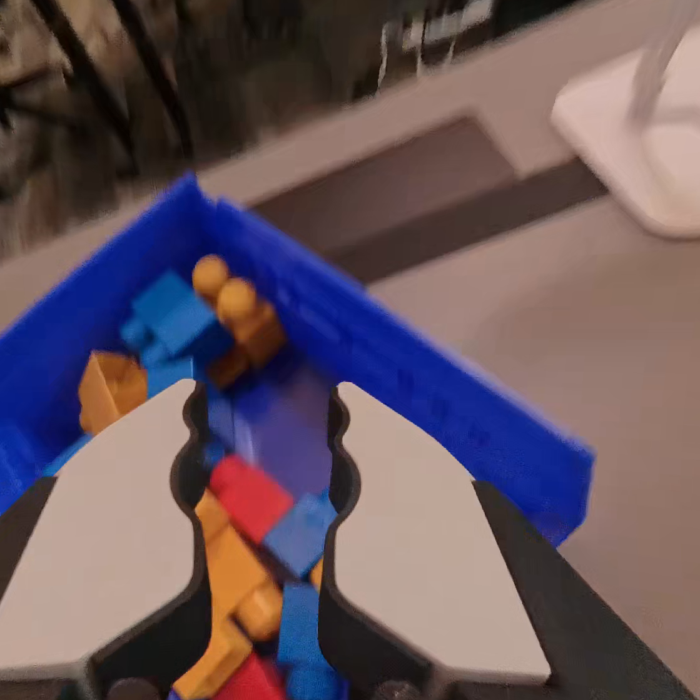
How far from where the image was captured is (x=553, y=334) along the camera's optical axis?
0.345 m

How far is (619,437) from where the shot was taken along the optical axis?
0.303 meters

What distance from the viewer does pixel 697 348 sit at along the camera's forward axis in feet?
1.069

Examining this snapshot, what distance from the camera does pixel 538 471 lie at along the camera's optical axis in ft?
0.751

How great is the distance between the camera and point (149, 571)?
0.066 m

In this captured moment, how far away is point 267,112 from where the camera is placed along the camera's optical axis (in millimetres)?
1748

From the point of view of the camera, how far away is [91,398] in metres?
0.318

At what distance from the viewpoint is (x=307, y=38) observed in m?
1.922

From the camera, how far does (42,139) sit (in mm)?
1960

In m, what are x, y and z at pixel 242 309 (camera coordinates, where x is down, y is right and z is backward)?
(-0.022, -0.072, -0.322)
